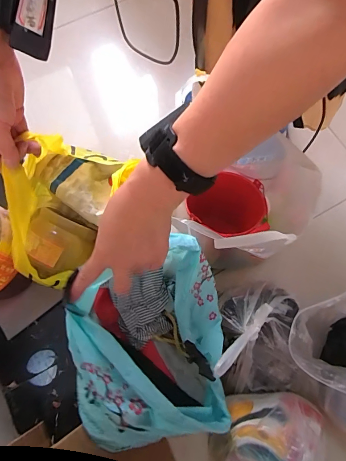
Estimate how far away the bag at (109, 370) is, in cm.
43.8
